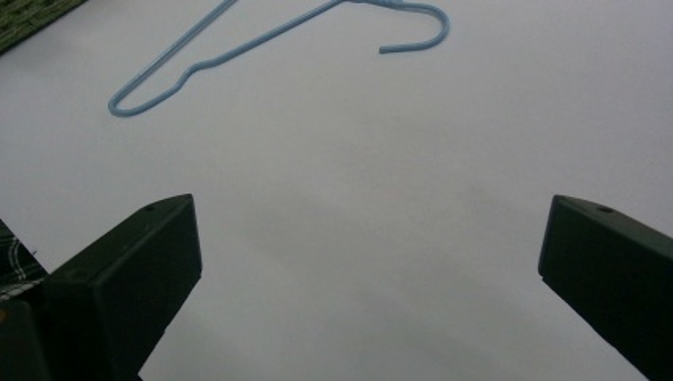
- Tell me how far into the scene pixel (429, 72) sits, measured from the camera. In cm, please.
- about 24.3 centimetres
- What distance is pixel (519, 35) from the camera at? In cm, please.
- about 24.8 centimetres
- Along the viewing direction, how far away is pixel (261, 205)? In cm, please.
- about 21.0 centimetres
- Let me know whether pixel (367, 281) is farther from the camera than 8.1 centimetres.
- yes
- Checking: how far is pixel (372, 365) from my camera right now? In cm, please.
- about 15.9 centimetres
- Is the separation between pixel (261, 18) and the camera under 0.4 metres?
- yes
